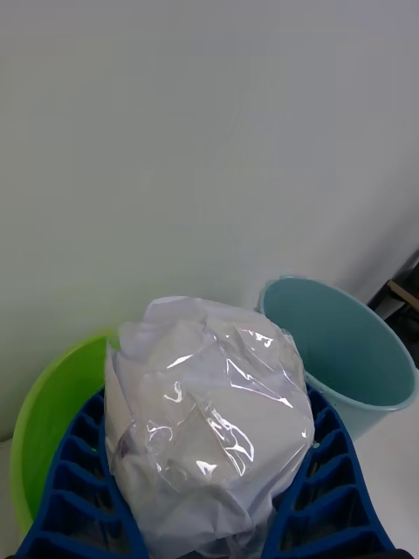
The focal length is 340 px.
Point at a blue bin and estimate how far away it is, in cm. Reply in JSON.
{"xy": [340, 348], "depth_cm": 41.0}
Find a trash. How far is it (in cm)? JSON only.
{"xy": [201, 425], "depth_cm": 8.7}
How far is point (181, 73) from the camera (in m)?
0.231
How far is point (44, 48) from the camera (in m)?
0.174
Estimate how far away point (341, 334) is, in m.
0.406
